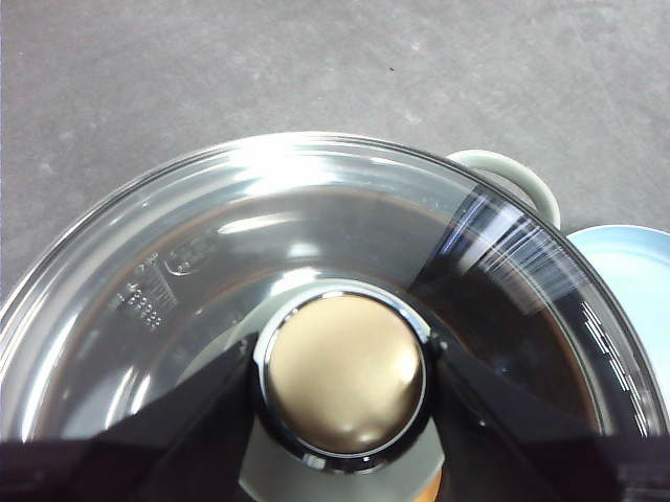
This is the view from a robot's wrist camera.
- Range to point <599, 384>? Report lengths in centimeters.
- Depth: 19.4 cm.
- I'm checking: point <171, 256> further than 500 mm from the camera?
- Nope.
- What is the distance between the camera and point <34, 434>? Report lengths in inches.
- Estimated at 6.6 in.
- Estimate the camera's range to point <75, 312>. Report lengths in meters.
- I'd say 0.185 m.
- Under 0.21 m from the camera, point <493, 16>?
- Nope.
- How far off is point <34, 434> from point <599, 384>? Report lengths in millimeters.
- The distance is about 215 mm.
